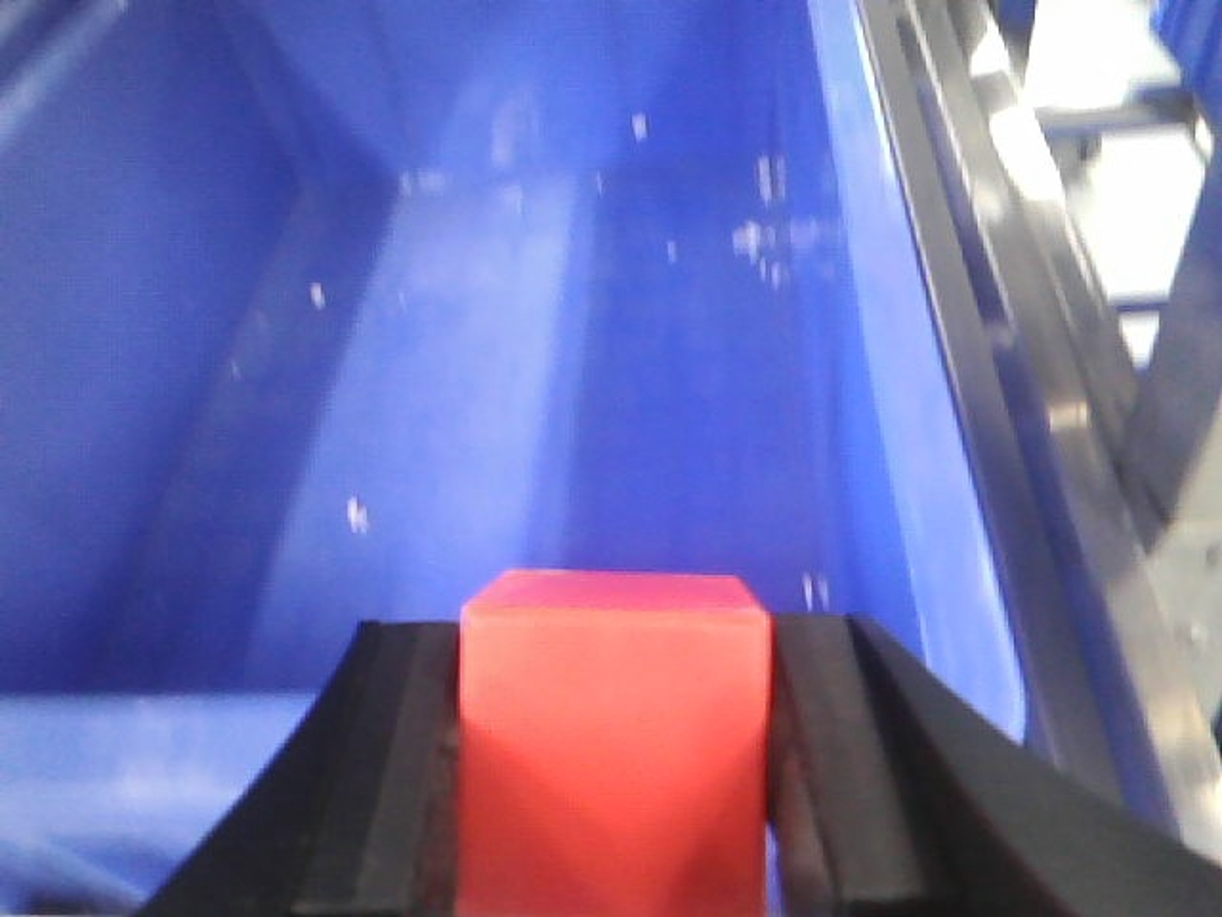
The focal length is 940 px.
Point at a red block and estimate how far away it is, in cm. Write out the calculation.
Location: (613, 688)
Opposite edges: (461, 743), (765, 747)
Size in the image = √((765 - 461)² + (747 - 743)²) = 304 px
Actual size ≈ 3.2 cm
Distance = focal length × actual size / size in the image = 940 × 3.2 / 304 = 9.9 cm
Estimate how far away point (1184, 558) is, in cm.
35.4
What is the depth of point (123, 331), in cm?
43.8
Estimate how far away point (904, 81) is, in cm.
61.2
